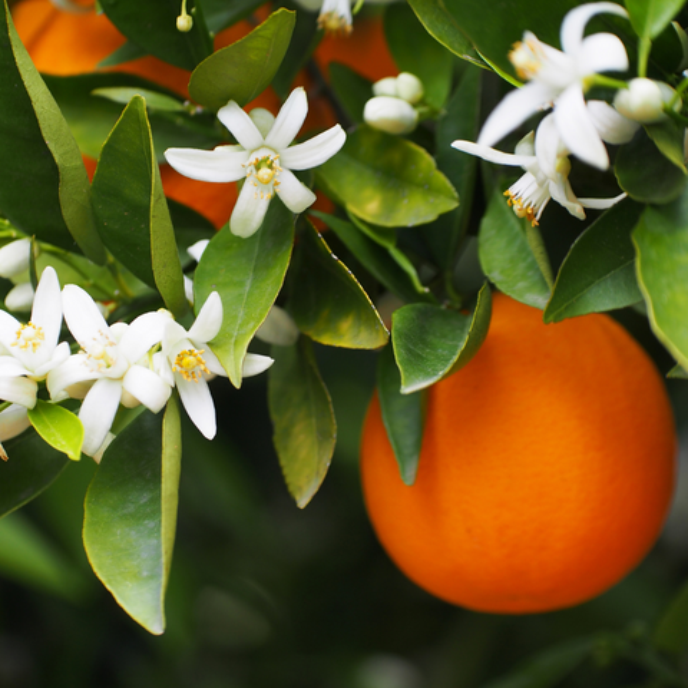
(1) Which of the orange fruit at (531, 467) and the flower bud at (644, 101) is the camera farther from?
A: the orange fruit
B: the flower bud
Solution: A
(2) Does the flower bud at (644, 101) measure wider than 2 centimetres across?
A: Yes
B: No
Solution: B
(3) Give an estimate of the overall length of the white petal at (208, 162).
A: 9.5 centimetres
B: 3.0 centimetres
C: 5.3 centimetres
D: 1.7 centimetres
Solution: D
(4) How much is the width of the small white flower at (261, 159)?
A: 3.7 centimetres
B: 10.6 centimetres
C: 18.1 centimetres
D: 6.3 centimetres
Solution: A
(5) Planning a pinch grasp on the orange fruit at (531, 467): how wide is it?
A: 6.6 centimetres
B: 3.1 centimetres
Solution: A
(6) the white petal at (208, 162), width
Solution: 0.7 centimetres
